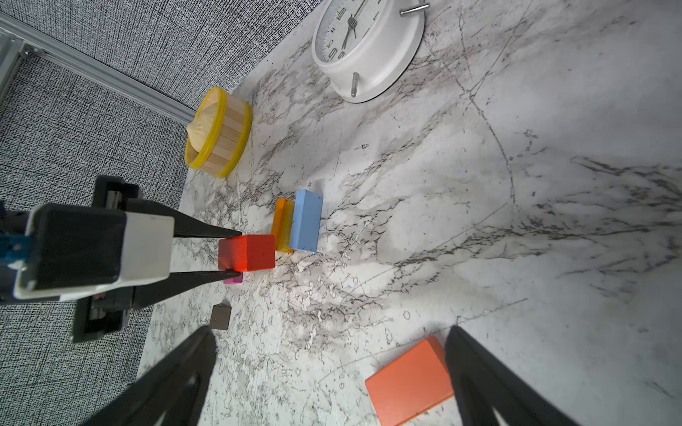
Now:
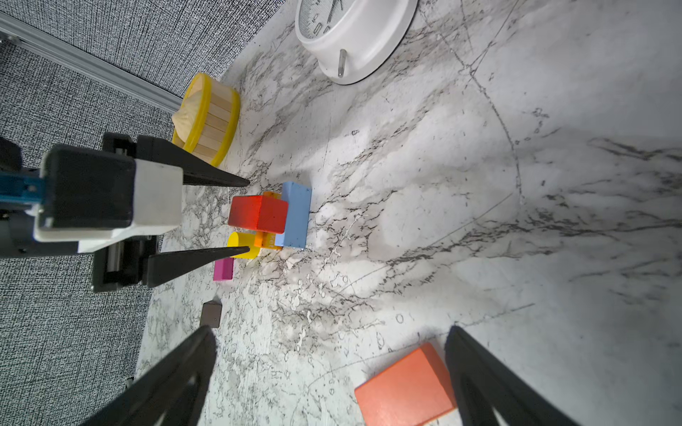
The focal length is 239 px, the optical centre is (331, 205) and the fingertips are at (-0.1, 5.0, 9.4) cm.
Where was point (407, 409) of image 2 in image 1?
[413, 398]
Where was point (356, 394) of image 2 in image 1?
[366, 386]
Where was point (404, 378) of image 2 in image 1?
[410, 369]
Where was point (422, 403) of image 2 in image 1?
[426, 391]
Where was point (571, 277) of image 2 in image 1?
[558, 275]
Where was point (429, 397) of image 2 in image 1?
[433, 385]
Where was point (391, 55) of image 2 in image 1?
[399, 78]
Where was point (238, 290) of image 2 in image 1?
[248, 293]
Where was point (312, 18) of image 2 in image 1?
[327, 44]
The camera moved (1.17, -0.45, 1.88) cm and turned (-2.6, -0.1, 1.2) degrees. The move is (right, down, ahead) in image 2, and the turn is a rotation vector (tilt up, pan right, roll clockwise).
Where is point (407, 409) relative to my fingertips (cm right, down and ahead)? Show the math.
Match in image 1: (413, 398)
Lens distortion: small
Without the rotation = (413, 398) rotated by (2.6, 0.1, -1.2) degrees = (414, 379)
Disparity in y = 379 - 409 = -30 px
Pixels from centre = 379 - 205 = 174 px
Depth = (focal length · move down - pixels from centre · move ahead) / disparity = (239 · (-0.45) - 174 · 1.88) / (-30) = (-107.55 - 327.12) / (-30) = -434.67 / (-30) = 14.5 cm
Right of the camera ≈ 4.6 cm
Down from the camera ≈ 11.7 cm
From the fingertips = (right, down, depth) - fingertips = (4.6, 11.7, 14.5) - (-0.1, 5.0, 9.4) = (4.7, 6.7, 5.1) cm
Between the fingers? no
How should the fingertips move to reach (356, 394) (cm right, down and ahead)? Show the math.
Match in image 1: (366, 386)
Lens distortion: small
Without the rotation = (366, 386) rotated by (2.6, 0.1, -1.2) degrees = (369, 369)
Disparity in y = 369 - 394 = -25 px
Pixels from centre = 369 - 205 = 164 px
Depth = (focal length · move down - pixels from centre · move ahead) / disparity = (239 · (-0.45) - 164 · 1.88) / (-25) = (-107.55 - 308.32) / (-25) = -415.87 / (-25) = 16.6 cm
Right of the camera ≈ 1.7 cm
Down from the camera ≈ 12.4 cm
From the fingertips = (right, down, depth) - fingertips = (1.7, 12.4, 16.6) - (-0.1, 5.0, 9.4) = (1.8, 7.4, 7.2) cm
Between the fingers? no
